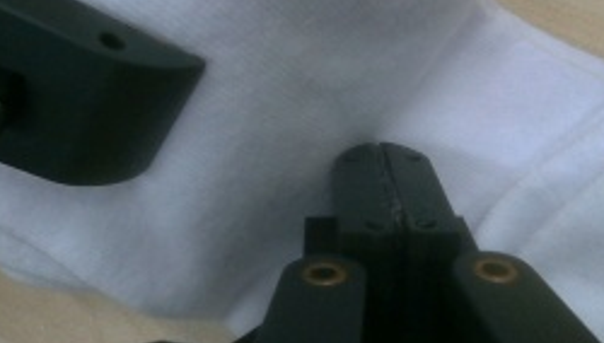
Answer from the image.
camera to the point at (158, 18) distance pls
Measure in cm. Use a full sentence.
Along the camera's viewing axis, the point at (158, 18) is 7.6 centimetres out.
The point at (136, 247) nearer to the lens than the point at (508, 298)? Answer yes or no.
no
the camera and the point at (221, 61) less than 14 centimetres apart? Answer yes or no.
yes
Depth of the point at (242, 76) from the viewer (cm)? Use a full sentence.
From where the picture was taken, the point at (242, 76) is about 8.6 centimetres away.
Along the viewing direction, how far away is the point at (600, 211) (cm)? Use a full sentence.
The point at (600, 211) appears at a camera distance of 8.4 centimetres.
